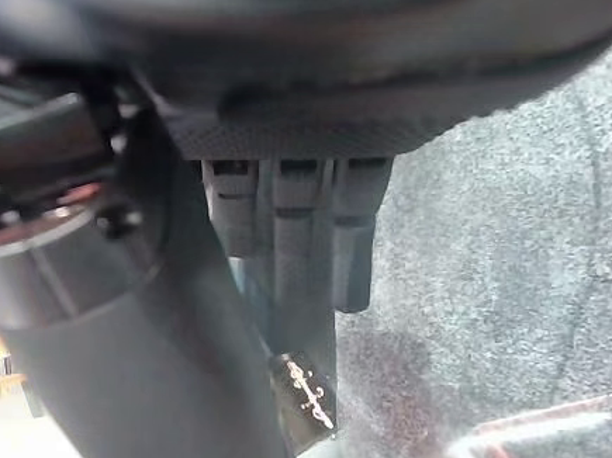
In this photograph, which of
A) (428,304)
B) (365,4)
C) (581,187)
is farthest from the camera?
(428,304)

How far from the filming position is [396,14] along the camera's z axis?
0.05 meters

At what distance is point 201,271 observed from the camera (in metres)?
0.07

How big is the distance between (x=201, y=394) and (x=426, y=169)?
0.51m

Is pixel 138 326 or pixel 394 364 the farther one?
pixel 394 364

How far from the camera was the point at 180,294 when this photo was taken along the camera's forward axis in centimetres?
6.3

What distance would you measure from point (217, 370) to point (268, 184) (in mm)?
70

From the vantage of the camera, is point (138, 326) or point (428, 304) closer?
point (138, 326)

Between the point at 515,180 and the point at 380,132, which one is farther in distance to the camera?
the point at 515,180

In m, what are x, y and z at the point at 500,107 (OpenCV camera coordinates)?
(0.027, -0.017, 0.067)

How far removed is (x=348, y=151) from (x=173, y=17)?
4.1 cm

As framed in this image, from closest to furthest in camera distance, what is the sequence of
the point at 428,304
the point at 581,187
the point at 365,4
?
the point at 365,4, the point at 581,187, the point at 428,304

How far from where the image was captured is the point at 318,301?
0.492 feet

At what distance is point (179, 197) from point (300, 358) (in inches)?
3.85

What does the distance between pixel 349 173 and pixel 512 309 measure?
0.42 m

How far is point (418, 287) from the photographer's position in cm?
53.5

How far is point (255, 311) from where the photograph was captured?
0.13 meters

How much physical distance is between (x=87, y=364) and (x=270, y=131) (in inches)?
1.81

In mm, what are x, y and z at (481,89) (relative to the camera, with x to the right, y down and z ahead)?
(22, -18, 60)

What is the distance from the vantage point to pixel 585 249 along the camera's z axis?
1.444 feet

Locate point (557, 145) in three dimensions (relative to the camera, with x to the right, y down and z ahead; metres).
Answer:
(0.247, -0.080, 0.464)

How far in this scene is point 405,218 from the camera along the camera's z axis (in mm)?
551

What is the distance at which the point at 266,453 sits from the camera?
8.6cm
